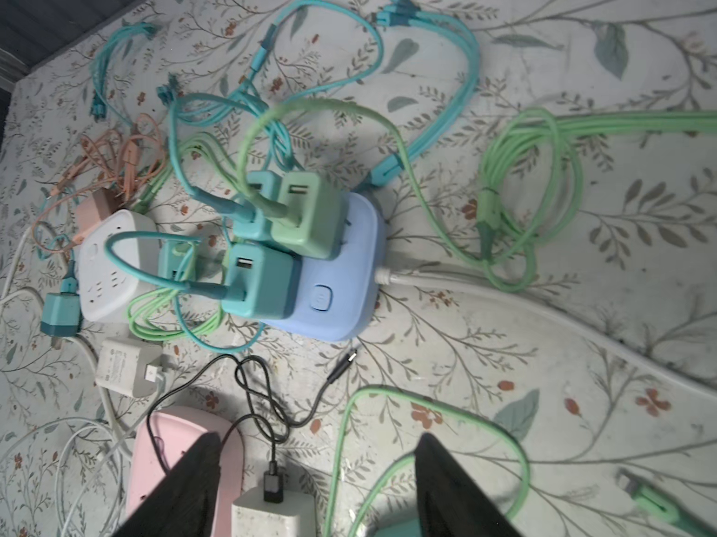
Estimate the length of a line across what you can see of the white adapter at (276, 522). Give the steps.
True size ≈ 5.6 cm
Opposite edges: (232, 522), (315, 522)
Size in the image = 315 − 232 = 83 px
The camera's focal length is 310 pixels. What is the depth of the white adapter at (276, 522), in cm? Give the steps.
Depth = focal length × true size ÷ size in the image = 310 × 5.6 ÷ 83 = 20.9 cm
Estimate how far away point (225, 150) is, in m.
0.317
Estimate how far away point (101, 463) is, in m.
0.324
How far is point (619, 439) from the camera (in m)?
0.159
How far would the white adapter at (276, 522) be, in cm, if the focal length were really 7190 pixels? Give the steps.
Depth = focal length × true size ÷ size in the image = 7190 × 5.6 ÷ 83 = 485.1 cm
